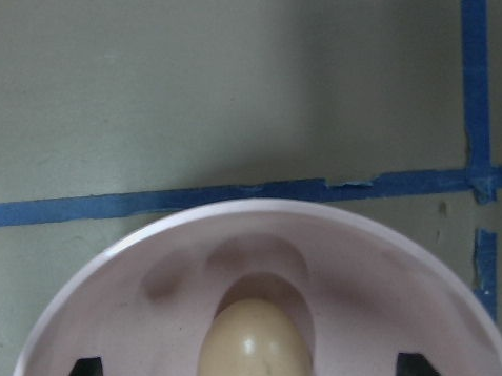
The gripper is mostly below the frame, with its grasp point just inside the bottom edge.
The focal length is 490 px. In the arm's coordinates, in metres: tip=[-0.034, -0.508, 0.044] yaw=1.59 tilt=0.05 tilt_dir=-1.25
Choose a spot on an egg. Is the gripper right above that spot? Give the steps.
Egg: pixel (255, 371)
Going straight down, the gripper lands at: (244, 351)
Error right in the picture ~ 0.004 m
Error up in the picture ~ -0.006 m
Picture right, in the arm's axes = (cos(yaw), sin(yaw)) = (cos(1.59), sin(1.59)) = (-0.019, 1.000)
Picture up, in the arm's axes = (-sin(yaw), cos(yaw)) = (-1.000, -0.019)
Move = error right * picture right + error up * picture up = 0.004 * (-0.019, 1.000) + (-0.006) * (-1.000, -0.019) = (0.006, 0.004) m
New position = tip + move = (-0.034, -0.508) + (0.006, 0.004) = (-0.028, -0.504) m
Length of the move = sqrt(0.006**2 + 0.004**2) = 0.007 m
Lined up (within 0.02 m)? 0.007 < 0.02, so yes
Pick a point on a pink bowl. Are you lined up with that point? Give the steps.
Pink bowl: pixel (367, 297)
Going straight down, the gripper lands at: (244, 351)
Error right in the picture ~ 0.046 m
Error up in the picture ~ 0.016 m
Picture right, in the arm's axes = (cos(yaw), sin(yaw)) = (cos(1.59), sin(1.59)) = (-0.019, 1.000)
Picture up, in the arm's axes = (-sin(yaw), cos(yaw)) = (-1.000, -0.019)
Move = error right * picture right + error up * picture up = 0.046 * (-0.019, 1.000) + 0.016 * (-1.000, -0.019) = (-0.017, 0.046) m
New position = tip + move = (-0.034, -0.508) + (-0.017, 0.046) = (-0.051, -0.462) m
Length of the move = sqrt((-0.017)**2 + 0.046**2) = 0.049 m
Lined up (within 0.02 m)? 0.049 >= 0.02, so no
